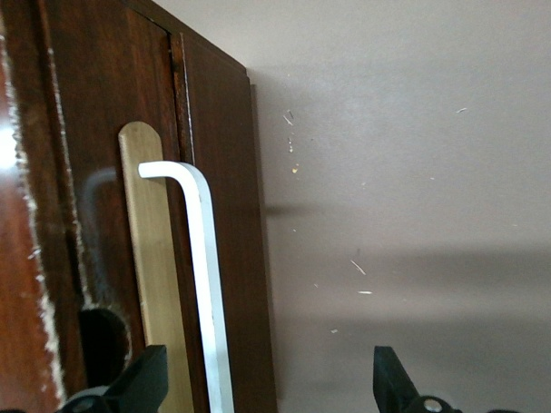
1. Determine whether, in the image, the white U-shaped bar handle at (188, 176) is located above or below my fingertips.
In the image, the white U-shaped bar handle at (188, 176) is above the fingertips.
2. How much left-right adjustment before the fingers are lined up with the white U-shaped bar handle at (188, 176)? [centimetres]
3.9 centimetres to the left, approximately.
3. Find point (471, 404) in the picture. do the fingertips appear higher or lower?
The fingertips are higher in the picture.
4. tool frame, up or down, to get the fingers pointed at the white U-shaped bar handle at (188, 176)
Move the gripper up.
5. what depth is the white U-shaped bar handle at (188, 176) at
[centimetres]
Its depth is about 16.6 centimetres.
